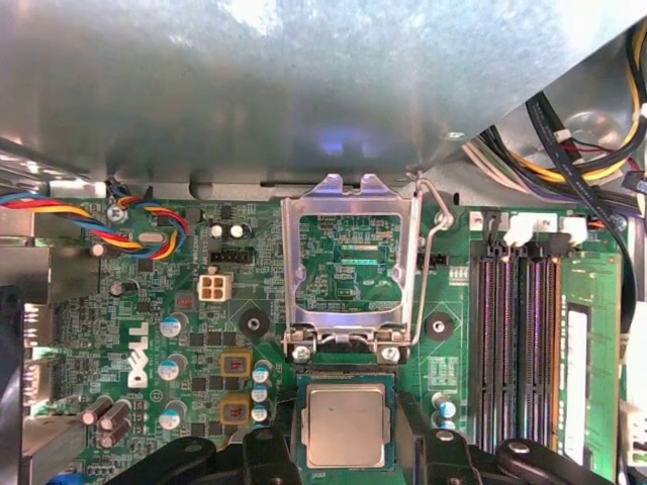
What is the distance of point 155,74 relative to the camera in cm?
6.6

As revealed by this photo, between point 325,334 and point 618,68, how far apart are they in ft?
0.580

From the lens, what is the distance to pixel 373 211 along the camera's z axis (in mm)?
141

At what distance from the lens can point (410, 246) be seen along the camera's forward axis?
14.1cm

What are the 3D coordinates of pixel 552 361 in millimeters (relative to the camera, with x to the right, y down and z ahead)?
(92, 46, 159)

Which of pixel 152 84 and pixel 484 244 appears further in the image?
pixel 484 244

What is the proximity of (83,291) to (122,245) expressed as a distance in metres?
0.068

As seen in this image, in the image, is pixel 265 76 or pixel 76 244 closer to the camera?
pixel 265 76

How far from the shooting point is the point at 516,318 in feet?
0.533

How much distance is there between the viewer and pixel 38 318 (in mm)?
155

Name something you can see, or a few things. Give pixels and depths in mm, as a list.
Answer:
- motherboard (101, 333): 161 mm
- bracket (349, 259): 164 mm
- cpu (345, 423): 152 mm
- lever (426, 269): 158 mm

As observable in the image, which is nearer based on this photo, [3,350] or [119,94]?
[119,94]

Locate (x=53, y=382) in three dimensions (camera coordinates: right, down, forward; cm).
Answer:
(-10.8, 5.4, 15.7)

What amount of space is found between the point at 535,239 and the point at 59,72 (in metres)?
0.157

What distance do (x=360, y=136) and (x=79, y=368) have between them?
14.6cm

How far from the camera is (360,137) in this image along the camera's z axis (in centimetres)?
10.1

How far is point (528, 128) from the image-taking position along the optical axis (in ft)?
0.566

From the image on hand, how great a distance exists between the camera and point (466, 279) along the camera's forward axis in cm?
16.5
